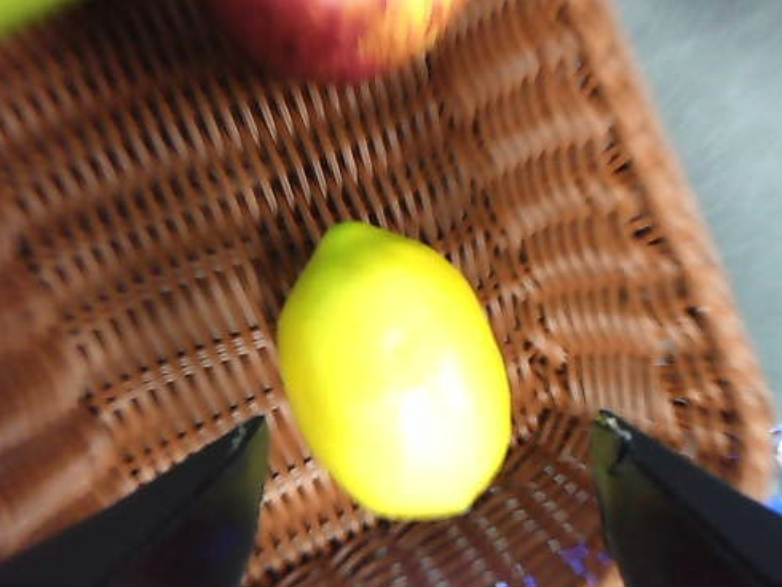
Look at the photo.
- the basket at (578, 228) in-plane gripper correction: Right: 4 cm / up: 1 cm
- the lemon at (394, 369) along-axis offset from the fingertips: 4 cm
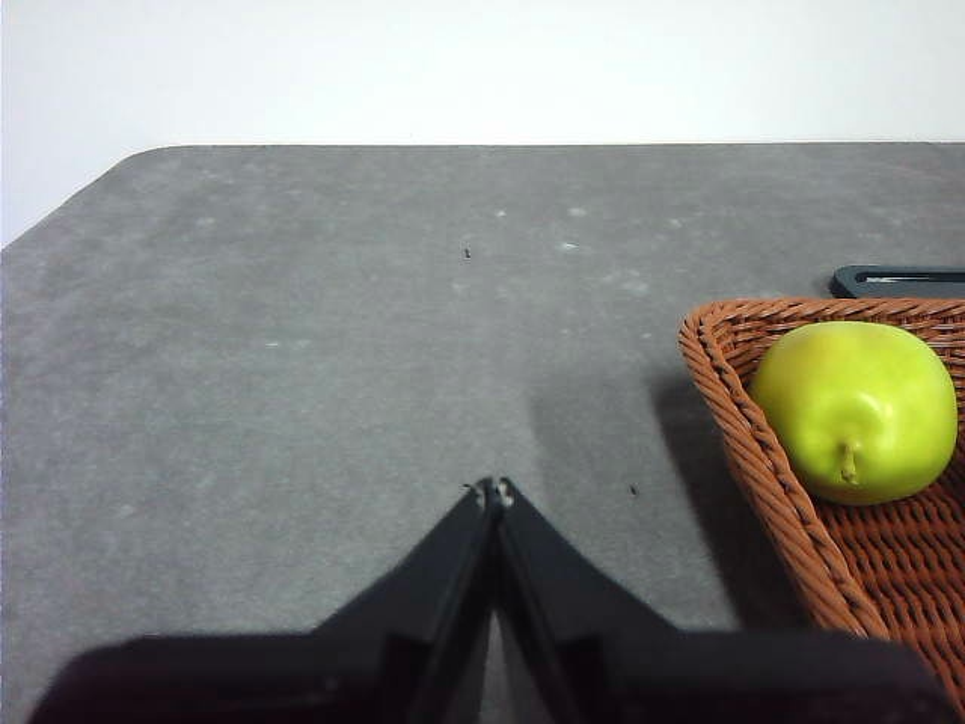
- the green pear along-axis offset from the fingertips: 10 cm
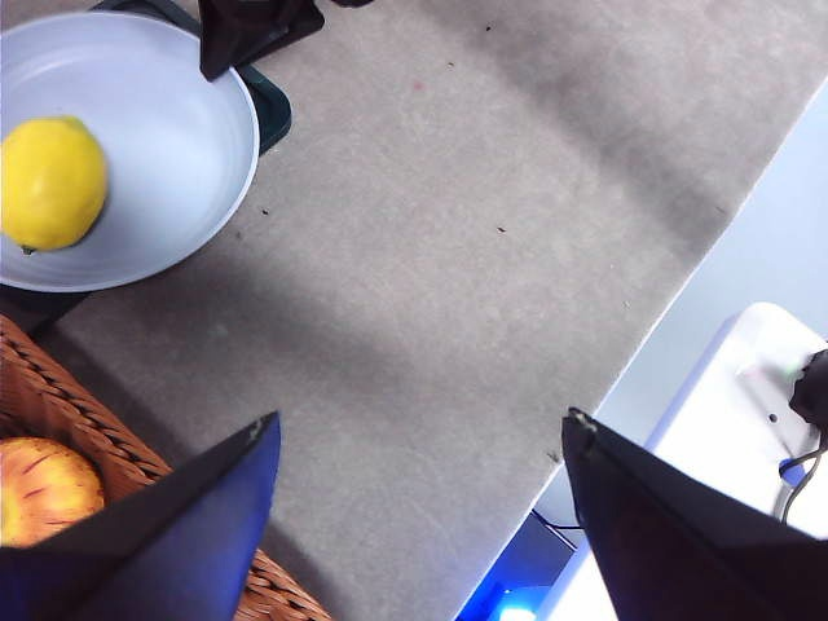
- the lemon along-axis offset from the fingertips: 22 cm
